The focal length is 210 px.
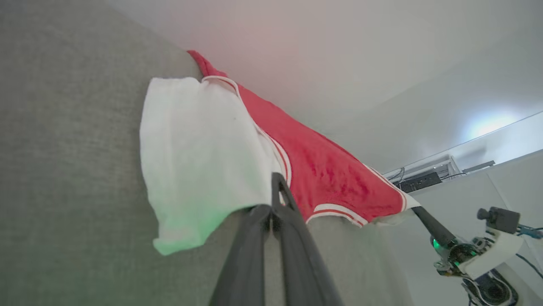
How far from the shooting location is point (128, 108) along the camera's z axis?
0.159 metres

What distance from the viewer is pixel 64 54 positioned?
143 millimetres

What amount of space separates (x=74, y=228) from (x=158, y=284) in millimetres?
56

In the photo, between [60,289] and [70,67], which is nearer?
[60,289]

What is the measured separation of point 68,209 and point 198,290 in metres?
0.091

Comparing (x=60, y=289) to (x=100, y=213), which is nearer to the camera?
(x=60, y=289)

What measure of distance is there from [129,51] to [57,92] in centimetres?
7.6

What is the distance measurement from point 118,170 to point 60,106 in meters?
0.054

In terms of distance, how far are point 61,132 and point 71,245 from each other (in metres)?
0.067

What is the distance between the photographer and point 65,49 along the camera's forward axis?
145 mm

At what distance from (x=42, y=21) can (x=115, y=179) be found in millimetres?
134

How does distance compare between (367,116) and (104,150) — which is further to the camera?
(367,116)

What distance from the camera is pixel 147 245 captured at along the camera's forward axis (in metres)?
0.126

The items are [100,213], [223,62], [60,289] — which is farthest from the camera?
[223,62]

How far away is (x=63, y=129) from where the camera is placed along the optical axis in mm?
123

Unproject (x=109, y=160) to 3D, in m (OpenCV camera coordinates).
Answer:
(-0.104, 0.009, 0.133)

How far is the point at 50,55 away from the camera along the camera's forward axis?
0.448 feet

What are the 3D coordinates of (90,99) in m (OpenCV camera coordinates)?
(-0.126, -0.033, 0.142)

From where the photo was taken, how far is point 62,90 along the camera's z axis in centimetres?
13.2

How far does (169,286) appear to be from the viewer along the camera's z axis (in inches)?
4.90

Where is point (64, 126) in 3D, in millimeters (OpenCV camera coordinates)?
(-127, -13, 124)

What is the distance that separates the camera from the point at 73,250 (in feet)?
0.334

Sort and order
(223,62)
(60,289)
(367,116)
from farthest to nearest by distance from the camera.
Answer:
(367,116) > (223,62) > (60,289)
